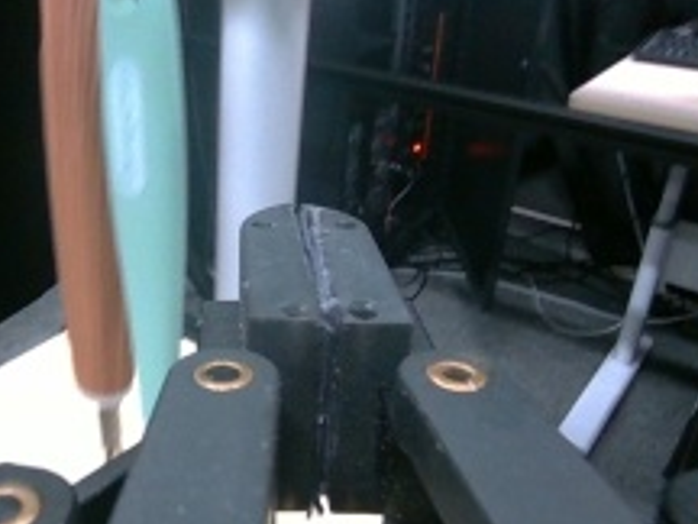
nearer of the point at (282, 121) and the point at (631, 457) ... the point at (282, 121)
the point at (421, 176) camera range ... 2.1 m
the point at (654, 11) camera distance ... 1.7 m
